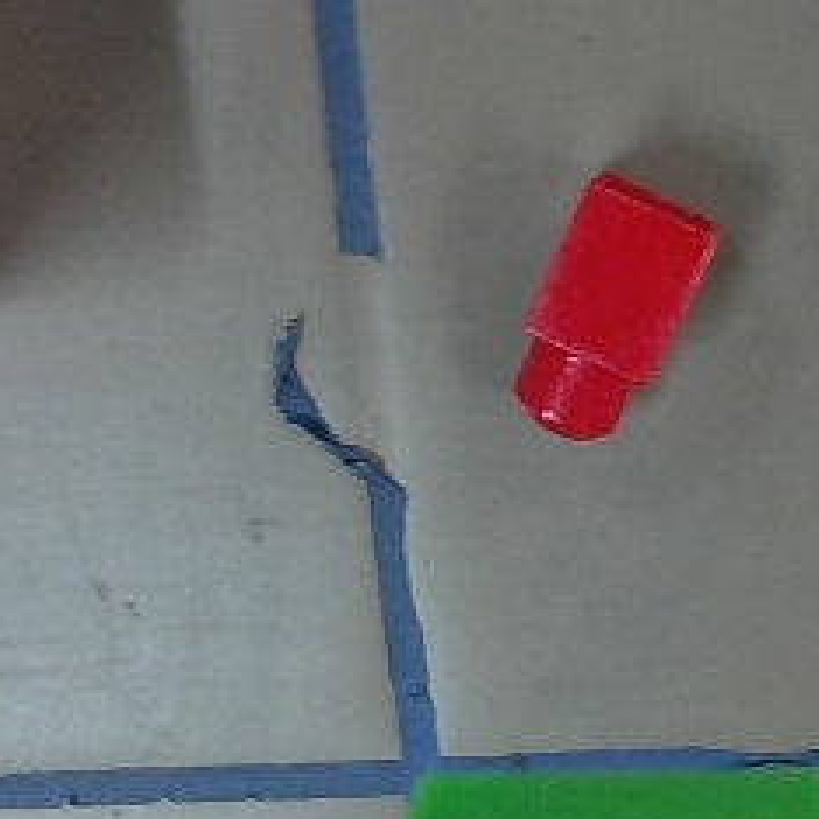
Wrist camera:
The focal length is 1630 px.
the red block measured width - 3 centimeters
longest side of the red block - 6 centimeters
